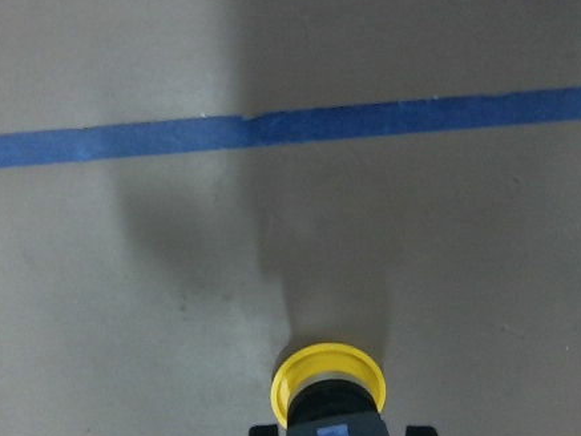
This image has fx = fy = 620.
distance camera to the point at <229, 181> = 19.2 centimeters
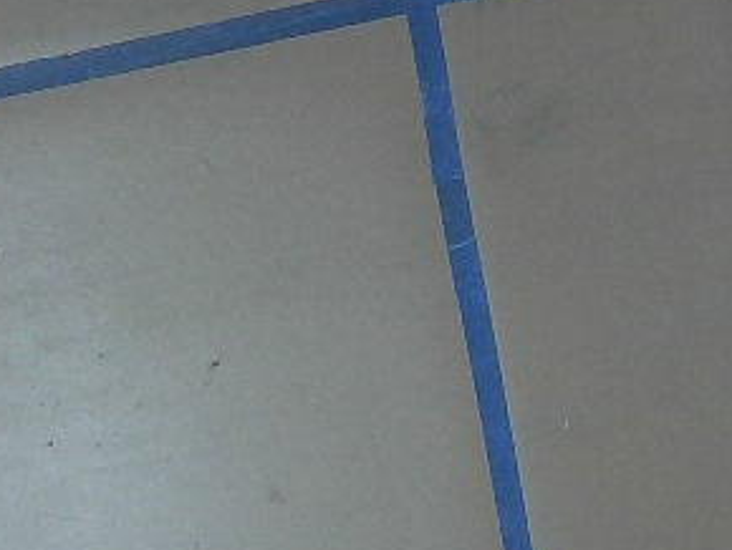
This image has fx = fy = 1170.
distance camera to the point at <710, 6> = 39.3 centimeters
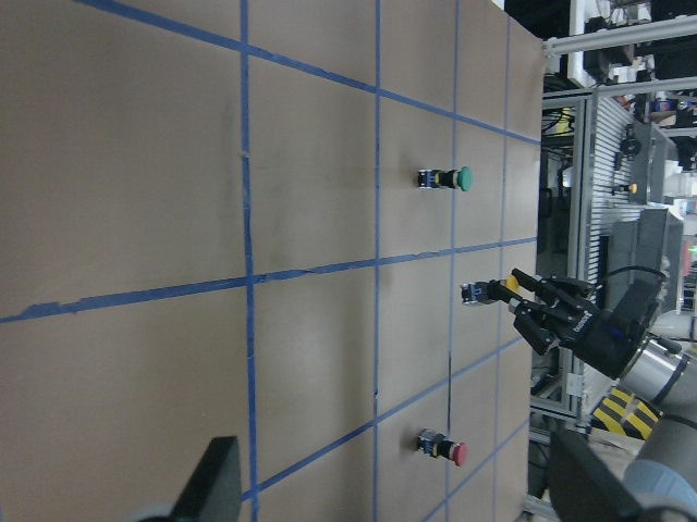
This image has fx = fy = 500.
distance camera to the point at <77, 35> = 38.7 centimeters
